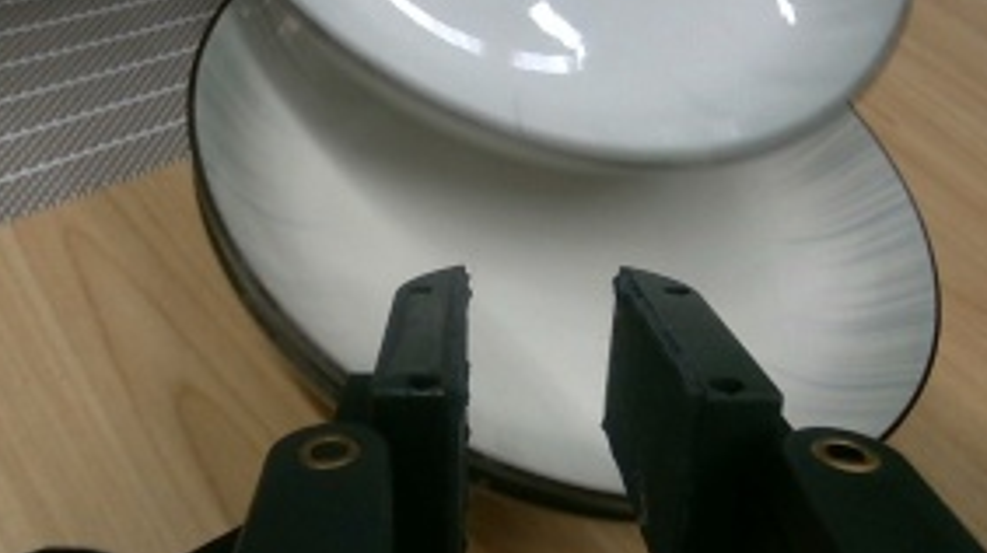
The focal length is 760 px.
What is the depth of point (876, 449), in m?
0.070
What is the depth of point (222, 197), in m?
0.143
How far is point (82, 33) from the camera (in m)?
0.214
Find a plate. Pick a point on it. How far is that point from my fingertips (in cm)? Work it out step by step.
Where the fingertips would meet: pixel (524, 344), depth ≈ 11.2 cm
Plate: pixel (358, 197), depth ≈ 18.8 cm
Ahead = object depth − fingertip depth = 18.8 − 11.2 = 7.6 cm
Right of the fingertips ≈ -3.5 cm
Down from the fingertips ≈ -3.2 cm
Distance = √(ahead² + right² + down²) = √(7.6² + (-3.5)² + (-3.2)²) = 9.0 cm
